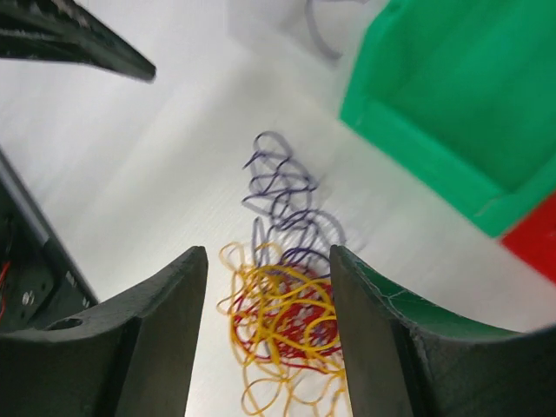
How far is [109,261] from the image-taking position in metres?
0.351

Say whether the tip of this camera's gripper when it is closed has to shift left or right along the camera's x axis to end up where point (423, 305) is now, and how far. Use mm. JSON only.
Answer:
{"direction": "right", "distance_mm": 38}

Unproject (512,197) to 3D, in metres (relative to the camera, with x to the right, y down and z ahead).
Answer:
(0.117, -0.005, 0.189)

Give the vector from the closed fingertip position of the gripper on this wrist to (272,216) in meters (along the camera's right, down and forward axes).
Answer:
(0.000, -0.011, 0.143)

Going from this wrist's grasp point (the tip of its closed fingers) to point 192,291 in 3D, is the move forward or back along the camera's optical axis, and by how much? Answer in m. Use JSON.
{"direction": "back", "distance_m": 0.032}

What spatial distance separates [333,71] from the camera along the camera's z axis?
23.8cm

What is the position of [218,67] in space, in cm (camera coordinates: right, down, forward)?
(-5.3, -12.5, 33.1)

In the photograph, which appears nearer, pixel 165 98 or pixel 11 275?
pixel 165 98

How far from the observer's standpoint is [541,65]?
23.6 centimetres

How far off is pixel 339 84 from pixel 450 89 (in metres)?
0.079

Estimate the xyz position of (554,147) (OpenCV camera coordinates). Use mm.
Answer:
(166, -37, 227)

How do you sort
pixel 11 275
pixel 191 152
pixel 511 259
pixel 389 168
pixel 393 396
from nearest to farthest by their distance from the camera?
pixel 393 396, pixel 511 259, pixel 389 168, pixel 191 152, pixel 11 275

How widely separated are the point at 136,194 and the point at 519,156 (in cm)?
30.5

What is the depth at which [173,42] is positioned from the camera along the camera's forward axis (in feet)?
1.168

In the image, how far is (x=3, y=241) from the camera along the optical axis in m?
0.381

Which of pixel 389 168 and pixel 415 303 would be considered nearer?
pixel 415 303

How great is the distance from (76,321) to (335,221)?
0.706 feet

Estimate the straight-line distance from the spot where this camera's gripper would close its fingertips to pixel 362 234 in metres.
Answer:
0.132

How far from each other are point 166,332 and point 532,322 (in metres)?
0.223

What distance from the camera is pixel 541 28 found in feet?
0.781

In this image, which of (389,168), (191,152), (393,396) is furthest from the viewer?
(191,152)

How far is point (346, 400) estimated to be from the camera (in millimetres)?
254

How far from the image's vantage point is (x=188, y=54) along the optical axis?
0.347 metres

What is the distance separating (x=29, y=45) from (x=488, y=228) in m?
0.236

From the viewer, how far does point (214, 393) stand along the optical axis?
292mm

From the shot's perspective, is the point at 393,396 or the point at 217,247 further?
the point at 217,247

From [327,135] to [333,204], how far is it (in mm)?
53
